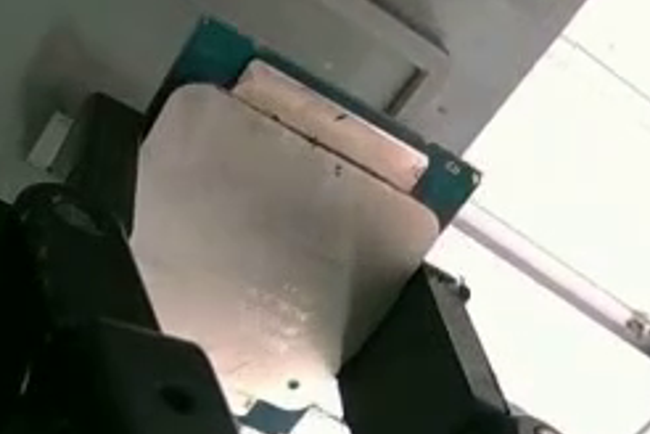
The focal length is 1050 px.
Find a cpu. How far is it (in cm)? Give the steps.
Pixel: (289, 250)
Opposite edges: (139, 154), (390, 305)
Size in pixels = √((390 − 139)² + (305 − 154)²) = 293 px
Real size ≈ 4.3 cm
Distance from the camera = focal length × real size ÷ size in pixels = 1050 × 4.3 ÷ 293 = 15.4 cm
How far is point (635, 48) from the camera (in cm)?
20.8
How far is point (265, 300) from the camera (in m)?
0.151
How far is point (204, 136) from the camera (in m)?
0.139
